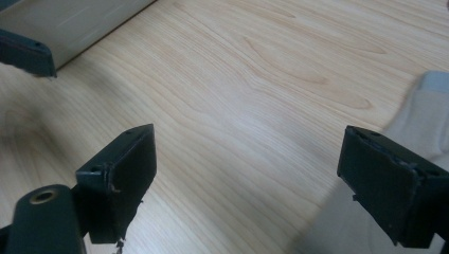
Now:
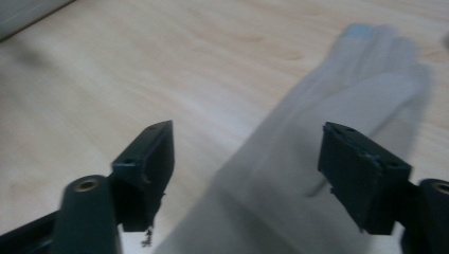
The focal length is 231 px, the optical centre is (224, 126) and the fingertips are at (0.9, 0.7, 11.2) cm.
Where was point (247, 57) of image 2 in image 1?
[312, 103]
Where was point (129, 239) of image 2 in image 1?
out of view
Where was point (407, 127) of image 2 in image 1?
out of view
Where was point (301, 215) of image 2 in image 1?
out of view
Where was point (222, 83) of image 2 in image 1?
[288, 133]
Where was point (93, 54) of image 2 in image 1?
[150, 89]
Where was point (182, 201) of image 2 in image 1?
out of view
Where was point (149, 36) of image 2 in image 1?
[205, 71]
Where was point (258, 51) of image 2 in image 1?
[325, 96]
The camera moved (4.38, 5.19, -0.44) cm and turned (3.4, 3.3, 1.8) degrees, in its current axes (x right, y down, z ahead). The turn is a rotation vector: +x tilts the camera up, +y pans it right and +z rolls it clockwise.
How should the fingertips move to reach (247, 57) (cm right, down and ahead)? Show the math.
Match in image 1: (312, 103)
Lens distortion: small
Corrected for the turn = (312, 103) rotated by (-3.4, -3.3, -1.8) degrees = (296, 115)
Disparity in y = 115 - 57 = 58 px
Pixels from centre = 115 - 126 = -11 px
Depth = (focal length * move down - pixels from centre * move ahead) / disparity = (231 * 5.19 - (-11) * (-0.44)) / 58 = (1198.89 - 4.84) / 58 = 1194.05 / 58 = 20.6 cm
Right of the camera = (x - centre x) * depth / focal length = (247 - 224) * 20.6 / 231 = 2.1 cm
Down from the camera = (y - centre y) * depth / focal length = (57 - 126) * 20.6 / 231 = -6.2 cm
From the fingertips = (right, down, depth) - fingertips = (2.1, -6.2, 20.6) - (0.9, 0.7, 11.2) = (1.2, -6.9, 9.4) cm
Between the fingers? no
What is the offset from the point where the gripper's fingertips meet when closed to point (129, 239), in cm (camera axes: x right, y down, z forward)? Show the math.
Match in image 1: out of view, so can't triangulate
Estimated depth ≈ 13.6 cm
Right of the camera = (x - centre x) * depth / focal length = (129 - 224) * 13.6 / 231 = -5.6 cm
Down from the camera = (y - centre y) * depth / focal length = (239 - 126) * 13.6 / 231 = 6.7 cm
From the fingertips = (right, down, depth) - fingertips = (-5.6, 6.7, 13.6) - (0.9, 0.7, 11.2) = (-6.5, 6.0, 2.4) cm
Between the fingers? no
